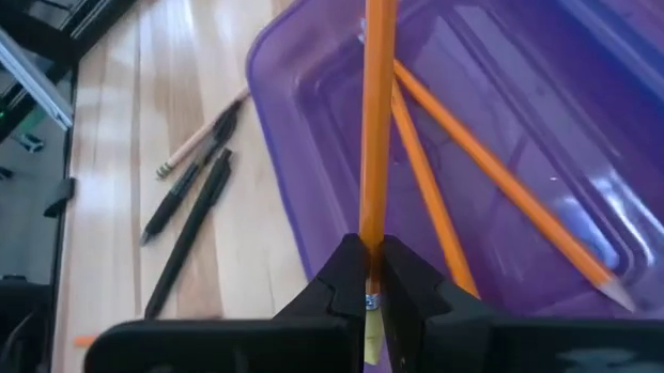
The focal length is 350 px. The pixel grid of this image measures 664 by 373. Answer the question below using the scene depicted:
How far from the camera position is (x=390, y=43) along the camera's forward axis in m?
0.08

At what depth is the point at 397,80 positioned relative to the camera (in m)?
0.19

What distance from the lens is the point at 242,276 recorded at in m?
0.23

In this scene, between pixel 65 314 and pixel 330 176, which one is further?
pixel 65 314

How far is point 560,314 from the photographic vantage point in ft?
0.43

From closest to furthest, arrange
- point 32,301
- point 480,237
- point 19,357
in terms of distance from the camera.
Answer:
1. point 480,237
2. point 19,357
3. point 32,301

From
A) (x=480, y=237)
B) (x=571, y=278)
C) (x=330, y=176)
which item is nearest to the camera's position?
(x=571, y=278)

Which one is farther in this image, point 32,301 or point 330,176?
point 32,301

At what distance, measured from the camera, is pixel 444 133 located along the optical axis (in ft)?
0.57

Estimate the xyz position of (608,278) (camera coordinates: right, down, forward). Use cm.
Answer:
(10.1, 3.3, 12.4)

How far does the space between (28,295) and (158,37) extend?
30.9cm

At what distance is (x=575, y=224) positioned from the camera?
0.14 meters

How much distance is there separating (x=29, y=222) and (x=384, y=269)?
3382mm

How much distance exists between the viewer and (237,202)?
0.24m

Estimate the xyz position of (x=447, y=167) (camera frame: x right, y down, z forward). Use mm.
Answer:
(56, -9, 169)

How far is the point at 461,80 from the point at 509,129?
3.7 centimetres

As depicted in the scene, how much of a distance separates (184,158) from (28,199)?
130.15 inches

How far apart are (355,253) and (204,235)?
195mm

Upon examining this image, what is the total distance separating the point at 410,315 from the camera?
0.06 metres

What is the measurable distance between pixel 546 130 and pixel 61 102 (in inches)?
20.97

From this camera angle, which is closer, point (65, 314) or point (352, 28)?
point (352, 28)

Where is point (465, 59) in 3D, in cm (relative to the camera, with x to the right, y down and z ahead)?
(6.9, -6.6, 17.8)

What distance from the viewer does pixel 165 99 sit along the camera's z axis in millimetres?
332
